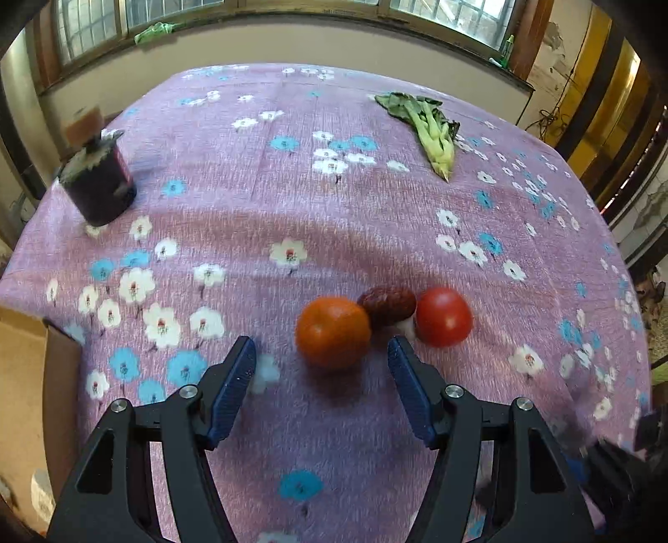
**Question:** If the goal is to get the red tomato at (444, 319) farther from the photo's vertical midline, should I tap its left or right side?
**Answer:** left

**Question:** If someone meant to list the red tomato at (444, 319) and the orange at (332, 331) from right to left but mistakenly went left to right, which would they name first, the red tomato at (444, 319) or the orange at (332, 331)?
**Answer:** the orange

